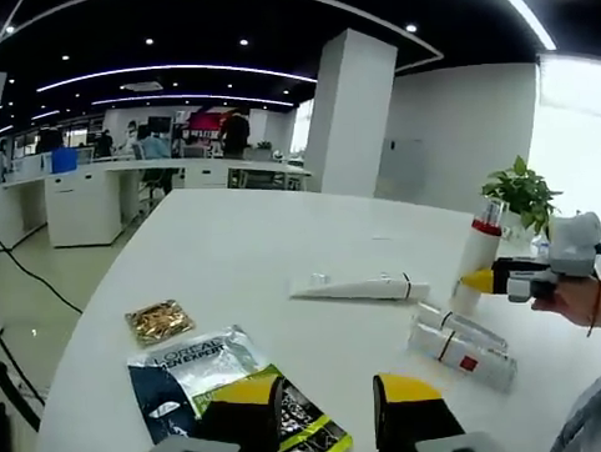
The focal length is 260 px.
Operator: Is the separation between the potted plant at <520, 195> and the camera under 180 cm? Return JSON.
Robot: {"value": true}
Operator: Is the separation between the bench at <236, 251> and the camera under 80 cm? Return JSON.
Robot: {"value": true}
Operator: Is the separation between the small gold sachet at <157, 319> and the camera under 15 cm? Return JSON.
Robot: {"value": false}
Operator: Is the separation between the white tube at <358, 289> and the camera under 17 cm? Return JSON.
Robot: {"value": false}
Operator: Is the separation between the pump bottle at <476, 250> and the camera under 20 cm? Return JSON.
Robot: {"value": false}
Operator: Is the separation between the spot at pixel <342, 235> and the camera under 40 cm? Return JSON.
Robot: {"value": false}
